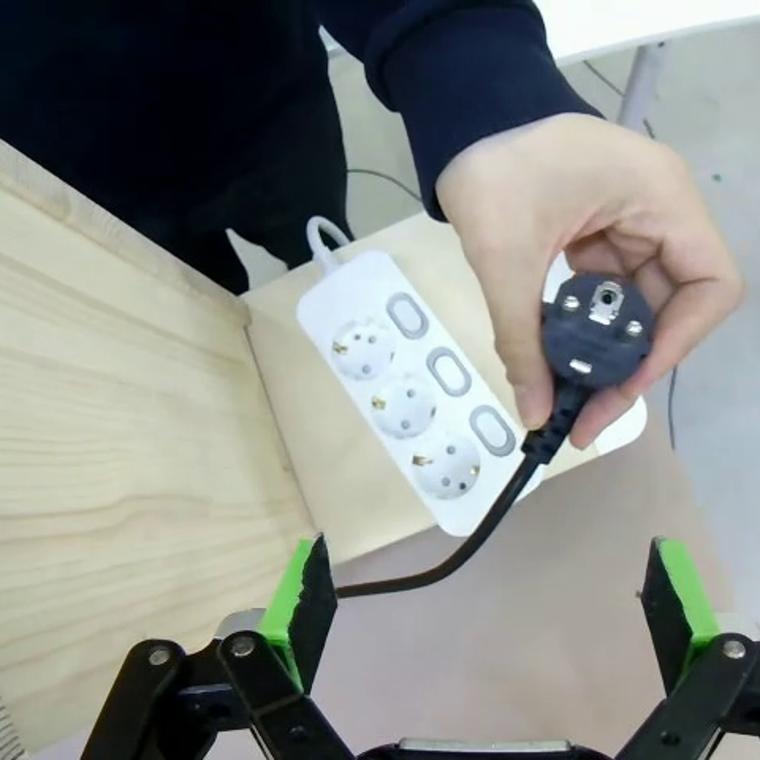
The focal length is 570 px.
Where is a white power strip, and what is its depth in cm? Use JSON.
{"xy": [448, 434], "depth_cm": 32.2}
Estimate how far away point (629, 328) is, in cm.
17.1
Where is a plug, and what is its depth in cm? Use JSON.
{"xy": [599, 320], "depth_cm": 17.1}
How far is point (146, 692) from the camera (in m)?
0.075
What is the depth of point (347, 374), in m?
0.331
